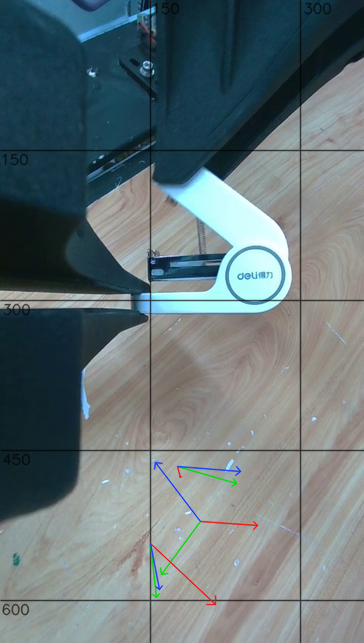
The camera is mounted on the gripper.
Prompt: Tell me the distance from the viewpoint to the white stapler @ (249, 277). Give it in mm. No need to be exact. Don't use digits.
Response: one hundred eighteen millimetres

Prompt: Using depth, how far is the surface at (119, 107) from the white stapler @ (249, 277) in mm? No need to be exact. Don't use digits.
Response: two hundred sixty-eight millimetres

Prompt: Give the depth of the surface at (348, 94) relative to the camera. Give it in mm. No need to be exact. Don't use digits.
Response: three hundred sixty-two millimetres

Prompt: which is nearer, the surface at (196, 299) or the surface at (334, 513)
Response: the surface at (196, 299)

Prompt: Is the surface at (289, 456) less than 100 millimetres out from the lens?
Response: no

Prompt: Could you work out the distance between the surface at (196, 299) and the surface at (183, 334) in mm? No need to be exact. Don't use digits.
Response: one hundred fifteen millimetres

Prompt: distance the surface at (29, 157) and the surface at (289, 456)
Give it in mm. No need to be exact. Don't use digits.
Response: two hundred thirty-six millimetres

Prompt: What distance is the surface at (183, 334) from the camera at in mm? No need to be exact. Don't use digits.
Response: two hundred thirty-eight millimetres

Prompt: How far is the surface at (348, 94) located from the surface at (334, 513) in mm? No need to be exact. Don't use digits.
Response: four hundred seventeen millimetres

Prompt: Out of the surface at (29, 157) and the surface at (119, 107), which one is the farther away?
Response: the surface at (119, 107)

